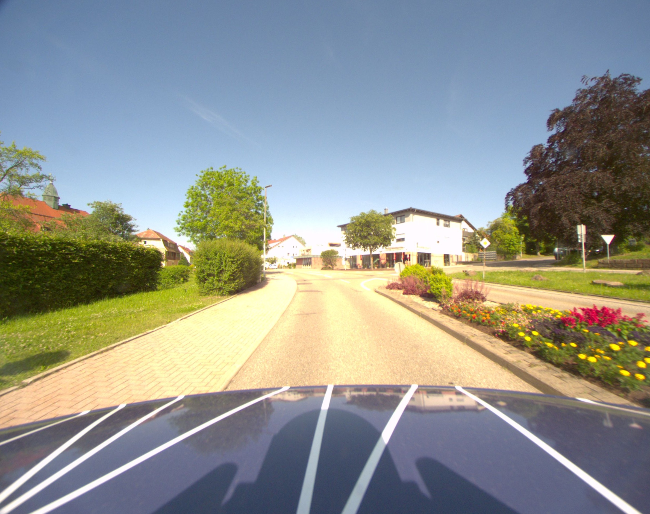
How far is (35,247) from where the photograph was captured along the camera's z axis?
22.6 feet

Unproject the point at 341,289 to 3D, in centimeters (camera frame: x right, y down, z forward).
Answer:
(92, 173, 1306)

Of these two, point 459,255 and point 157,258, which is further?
point 459,255

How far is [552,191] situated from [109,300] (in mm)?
32020

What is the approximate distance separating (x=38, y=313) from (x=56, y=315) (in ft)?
1.17

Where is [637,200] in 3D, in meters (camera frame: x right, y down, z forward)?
(23.64, -4.27, 18.30)

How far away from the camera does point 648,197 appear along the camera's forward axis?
1781cm

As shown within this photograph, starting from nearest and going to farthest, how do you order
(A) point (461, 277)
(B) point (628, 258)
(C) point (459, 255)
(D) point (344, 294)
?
(D) point (344, 294)
(A) point (461, 277)
(B) point (628, 258)
(C) point (459, 255)

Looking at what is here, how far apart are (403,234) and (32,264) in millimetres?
37604

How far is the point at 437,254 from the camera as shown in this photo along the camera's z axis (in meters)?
39.9

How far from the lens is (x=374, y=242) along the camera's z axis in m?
32.9

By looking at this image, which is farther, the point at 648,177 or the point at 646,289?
the point at 648,177

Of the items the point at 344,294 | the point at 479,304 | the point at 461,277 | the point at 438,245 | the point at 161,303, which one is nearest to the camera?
the point at 479,304

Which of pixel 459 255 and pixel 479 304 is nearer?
pixel 479 304

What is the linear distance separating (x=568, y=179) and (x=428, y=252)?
19.3m

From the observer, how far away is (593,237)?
2109 cm

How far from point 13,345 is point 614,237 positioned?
107ft

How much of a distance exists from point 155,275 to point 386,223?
28.5 meters

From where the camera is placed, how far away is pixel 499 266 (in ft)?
97.1

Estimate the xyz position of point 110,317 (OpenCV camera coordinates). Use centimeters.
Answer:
(-560, 159, 662)

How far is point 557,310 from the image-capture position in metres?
7.23

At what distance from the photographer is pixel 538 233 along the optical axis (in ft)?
82.2

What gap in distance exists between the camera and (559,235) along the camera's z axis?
916 inches
